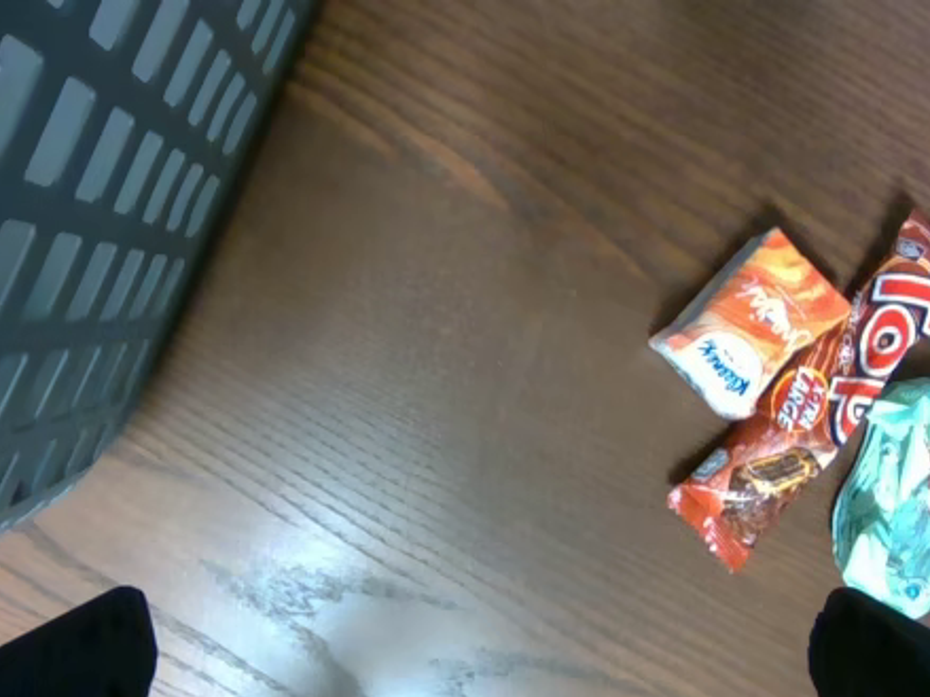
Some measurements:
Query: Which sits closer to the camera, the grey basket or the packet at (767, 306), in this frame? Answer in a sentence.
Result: That's the grey basket.
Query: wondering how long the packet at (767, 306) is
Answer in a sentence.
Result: It measures roughly 74 mm.
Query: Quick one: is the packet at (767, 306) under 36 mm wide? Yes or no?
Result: no
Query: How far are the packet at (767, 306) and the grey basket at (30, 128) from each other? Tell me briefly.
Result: Roughly 270 mm.
